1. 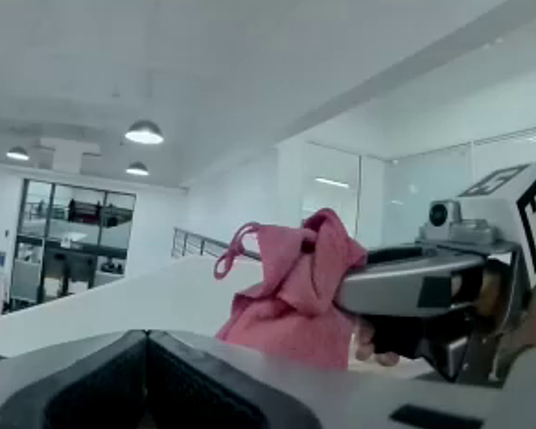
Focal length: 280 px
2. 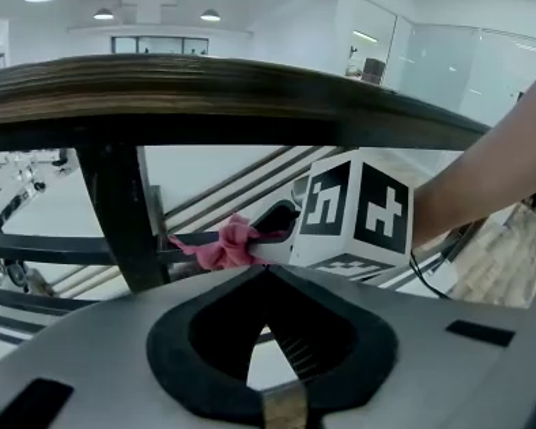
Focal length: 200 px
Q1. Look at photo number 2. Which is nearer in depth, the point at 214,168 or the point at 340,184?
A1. The point at 340,184 sits closer.

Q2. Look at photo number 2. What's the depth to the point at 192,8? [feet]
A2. Estimated at 13.1 ft.

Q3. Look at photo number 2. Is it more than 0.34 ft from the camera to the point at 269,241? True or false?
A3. true

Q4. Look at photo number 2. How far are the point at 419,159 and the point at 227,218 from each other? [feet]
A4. Looks like 11.2 ft.

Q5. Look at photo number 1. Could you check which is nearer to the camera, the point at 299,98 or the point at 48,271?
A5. The point at 299,98, it seems.

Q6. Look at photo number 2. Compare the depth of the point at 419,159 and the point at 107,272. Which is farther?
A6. The point at 419,159 is further.

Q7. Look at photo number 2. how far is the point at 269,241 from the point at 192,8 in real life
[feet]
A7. Just about 24.3 ft.

